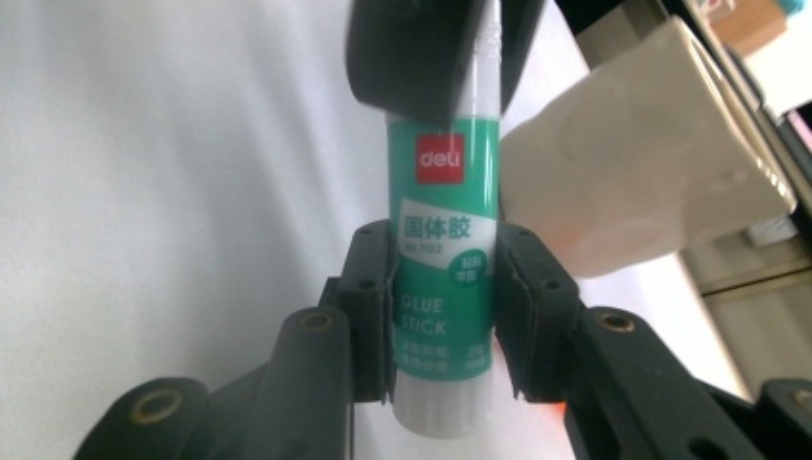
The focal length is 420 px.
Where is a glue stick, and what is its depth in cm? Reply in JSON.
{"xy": [443, 158], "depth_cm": 8.1}
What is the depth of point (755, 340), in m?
1.211
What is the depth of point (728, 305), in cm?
125.3
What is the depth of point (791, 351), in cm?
115.8
